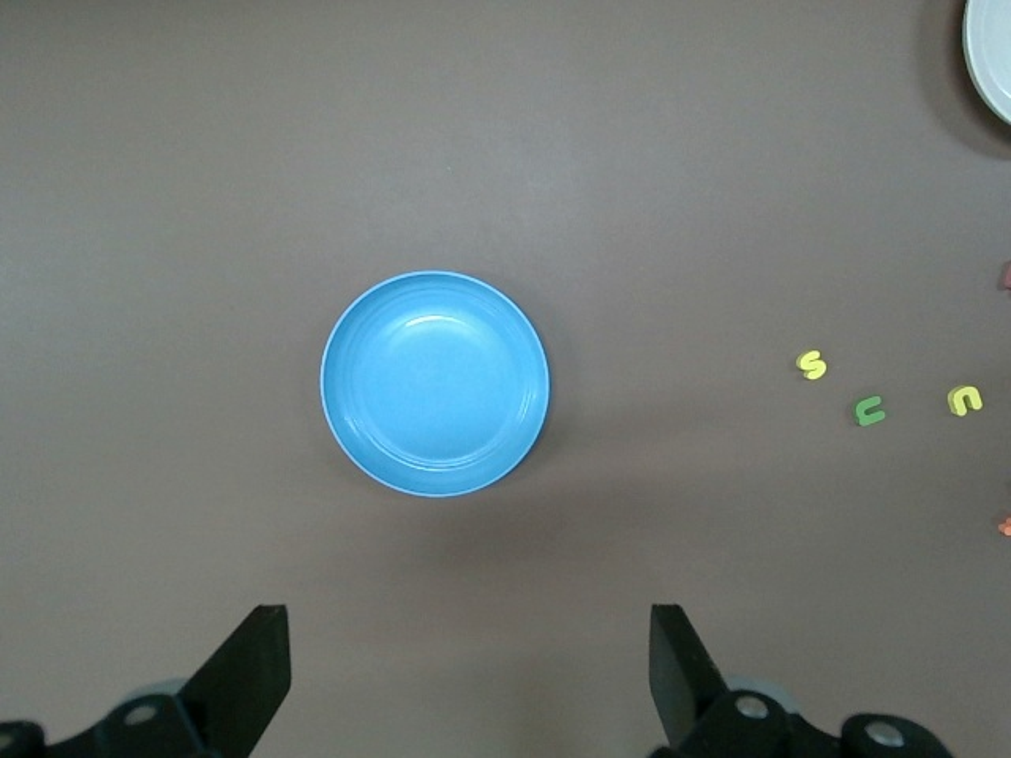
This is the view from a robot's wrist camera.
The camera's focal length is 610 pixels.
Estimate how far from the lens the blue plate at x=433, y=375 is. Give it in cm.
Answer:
approximately 54.5 cm
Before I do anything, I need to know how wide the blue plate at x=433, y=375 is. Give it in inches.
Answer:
approximately 7.8 in
